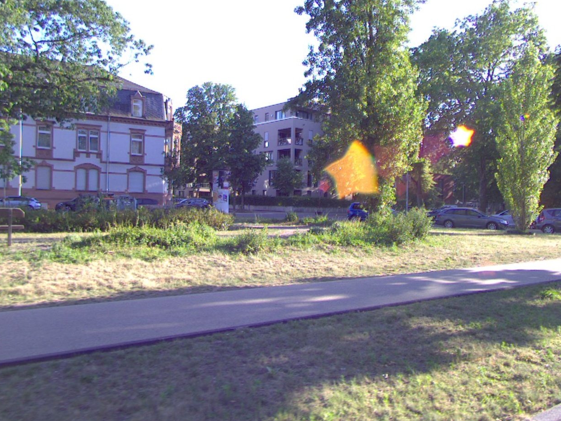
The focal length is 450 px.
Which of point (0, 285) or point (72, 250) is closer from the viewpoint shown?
point (0, 285)

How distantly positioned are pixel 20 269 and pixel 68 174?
3980cm

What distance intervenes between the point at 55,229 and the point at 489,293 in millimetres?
12448

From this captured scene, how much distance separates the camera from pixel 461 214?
3092cm

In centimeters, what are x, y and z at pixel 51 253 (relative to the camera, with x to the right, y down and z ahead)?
(-418, 74, 790)

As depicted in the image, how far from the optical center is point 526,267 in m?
10.4

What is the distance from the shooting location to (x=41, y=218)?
14139mm

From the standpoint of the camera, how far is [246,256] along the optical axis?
9.61 m

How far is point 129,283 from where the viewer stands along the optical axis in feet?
22.7

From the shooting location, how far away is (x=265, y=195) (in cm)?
6072

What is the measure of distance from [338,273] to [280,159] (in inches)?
2065

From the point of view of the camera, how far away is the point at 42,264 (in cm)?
720

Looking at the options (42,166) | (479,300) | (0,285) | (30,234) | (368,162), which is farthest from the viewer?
(42,166)

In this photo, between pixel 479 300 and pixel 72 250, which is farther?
pixel 72 250

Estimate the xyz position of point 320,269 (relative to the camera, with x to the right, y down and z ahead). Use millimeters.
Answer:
(806, 1159, 9271)

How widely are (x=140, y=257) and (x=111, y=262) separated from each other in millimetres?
706

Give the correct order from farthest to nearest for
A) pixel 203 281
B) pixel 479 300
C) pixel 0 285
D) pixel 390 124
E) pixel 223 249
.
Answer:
pixel 390 124 > pixel 223 249 > pixel 203 281 > pixel 479 300 > pixel 0 285

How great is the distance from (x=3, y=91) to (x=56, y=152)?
1569 centimetres

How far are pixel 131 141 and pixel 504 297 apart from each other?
44.3 m

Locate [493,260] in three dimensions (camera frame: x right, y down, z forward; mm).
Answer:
(5355, 1225, 11698)

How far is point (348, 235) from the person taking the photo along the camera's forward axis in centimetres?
1270

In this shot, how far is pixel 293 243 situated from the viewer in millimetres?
11227

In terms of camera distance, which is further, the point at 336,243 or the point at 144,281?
the point at 336,243
